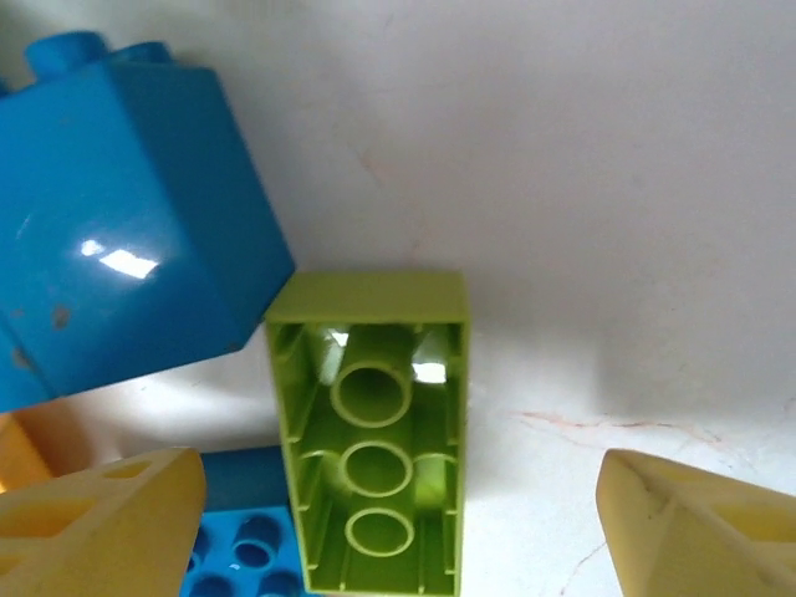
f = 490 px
<question>in this photo, which way does the lime-green brick at pixel <370, 429> have to slide to end up at the larger blue brick at pixel <124, 224>: right or left?</question>
<answer>Left</answer>
<question>Ignoring horizontal offset, is the larger blue brick at pixel <124, 224> down or up from the lime-green brick at pixel <370, 429> in the frame?</question>
<answer>Up</answer>
